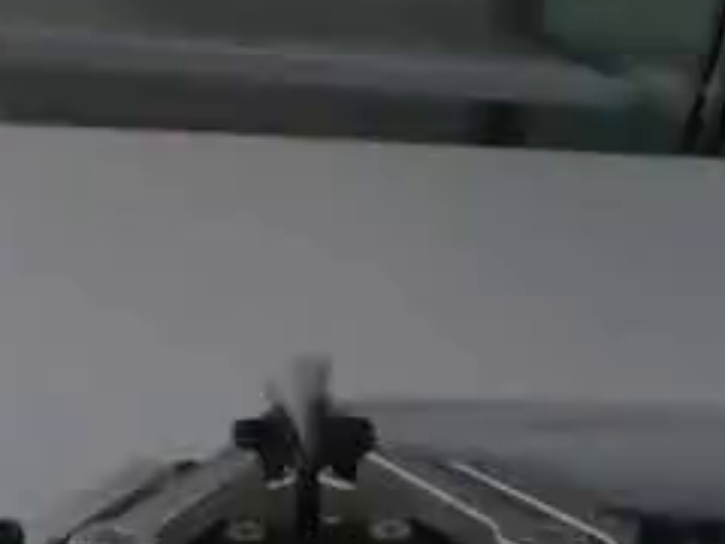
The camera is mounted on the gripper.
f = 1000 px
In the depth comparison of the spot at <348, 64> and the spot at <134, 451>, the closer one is the spot at <134, 451>.
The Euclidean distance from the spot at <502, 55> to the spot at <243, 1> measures 15 inches.
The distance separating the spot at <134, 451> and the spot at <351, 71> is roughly 38 inches.
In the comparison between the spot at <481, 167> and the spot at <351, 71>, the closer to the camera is the spot at <481, 167>.
